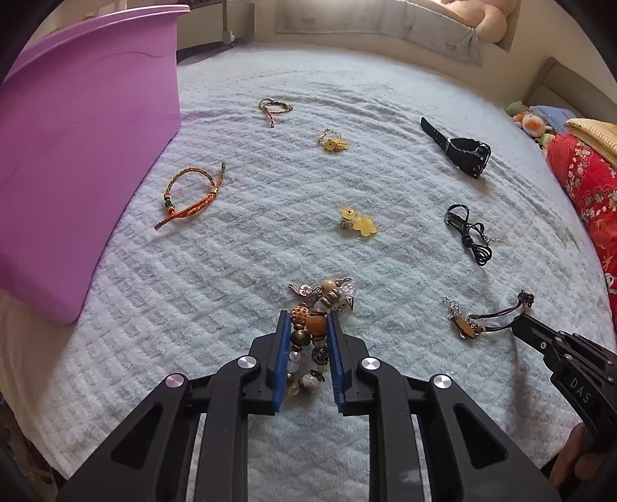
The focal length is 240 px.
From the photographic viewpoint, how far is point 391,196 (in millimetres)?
207

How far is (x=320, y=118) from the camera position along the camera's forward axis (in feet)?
0.957

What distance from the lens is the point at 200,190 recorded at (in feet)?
0.639

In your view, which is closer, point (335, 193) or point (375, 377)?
point (375, 377)

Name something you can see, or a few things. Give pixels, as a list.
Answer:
- small braided bracelet (275, 107)
- purple bin (77, 162)
- red patterned pillow (586, 193)
- orange woven bracelet (189, 197)
- beaded bracelet (316, 328)

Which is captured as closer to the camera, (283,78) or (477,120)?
(283,78)

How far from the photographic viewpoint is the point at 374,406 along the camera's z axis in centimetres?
6.4

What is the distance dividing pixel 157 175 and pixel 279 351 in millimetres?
232

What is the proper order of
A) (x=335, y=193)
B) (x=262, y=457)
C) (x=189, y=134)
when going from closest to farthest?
(x=262, y=457) → (x=335, y=193) → (x=189, y=134)

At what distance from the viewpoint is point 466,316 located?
0.148 meters

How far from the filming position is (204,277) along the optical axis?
149mm

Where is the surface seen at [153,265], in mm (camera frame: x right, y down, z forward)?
(-115, 5, 149)

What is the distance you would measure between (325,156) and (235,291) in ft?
0.558

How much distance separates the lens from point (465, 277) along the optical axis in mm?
166

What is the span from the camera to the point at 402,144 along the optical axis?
271 mm

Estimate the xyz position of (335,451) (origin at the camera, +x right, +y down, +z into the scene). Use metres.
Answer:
(0.015, 0.107, 0.099)

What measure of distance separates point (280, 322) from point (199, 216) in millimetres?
119

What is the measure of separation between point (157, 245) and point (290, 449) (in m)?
0.169
